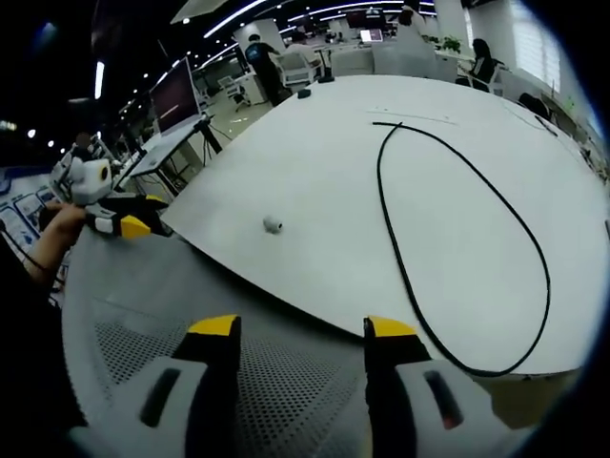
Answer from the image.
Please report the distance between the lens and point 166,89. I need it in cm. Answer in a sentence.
Point 166,89 has a depth from the camera of 47.1 cm.
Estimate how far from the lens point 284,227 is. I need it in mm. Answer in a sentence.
Relative to the camera, point 284,227 sits at a depth of 331 mm.
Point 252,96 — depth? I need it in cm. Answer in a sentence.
The range from the camera to point 252,96 is 340.1 cm.
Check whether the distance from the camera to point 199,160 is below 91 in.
Yes.
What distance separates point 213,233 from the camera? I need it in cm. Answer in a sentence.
Point 213,233 lies at roughly 37.8 cm from the camera.
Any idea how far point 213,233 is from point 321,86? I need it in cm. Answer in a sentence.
In the real scene, point 213,233 and point 321,86 are separated by 90.2 cm, point to point.
